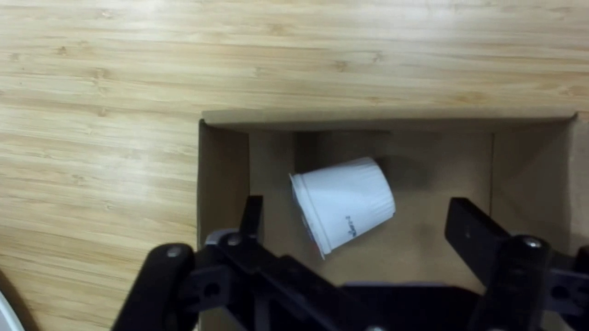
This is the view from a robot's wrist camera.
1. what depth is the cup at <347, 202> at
about 16.8 cm
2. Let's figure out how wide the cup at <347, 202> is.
about 4.7 cm
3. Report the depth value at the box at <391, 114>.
about 13.1 cm
